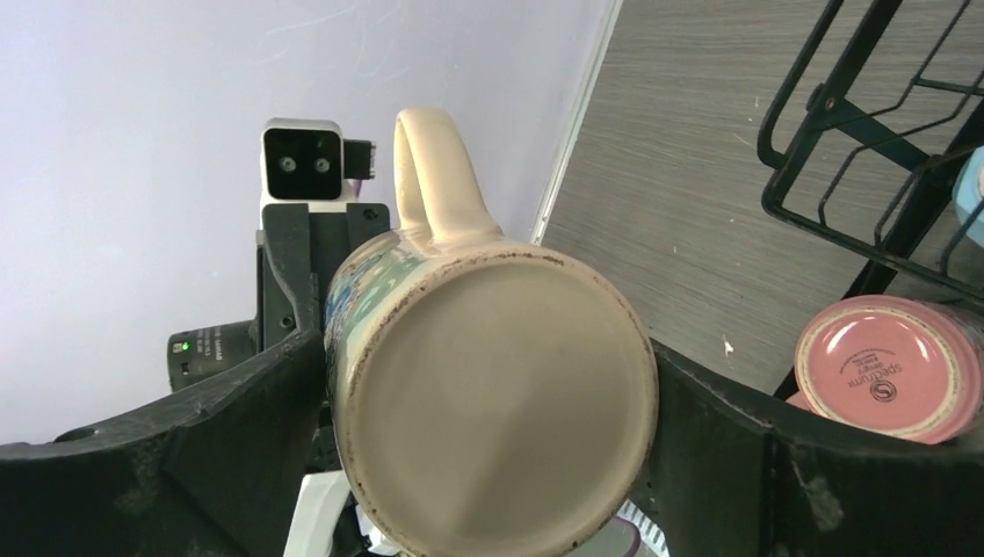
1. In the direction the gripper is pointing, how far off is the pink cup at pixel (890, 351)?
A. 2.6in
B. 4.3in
A
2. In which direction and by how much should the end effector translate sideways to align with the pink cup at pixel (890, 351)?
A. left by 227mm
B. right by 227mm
B
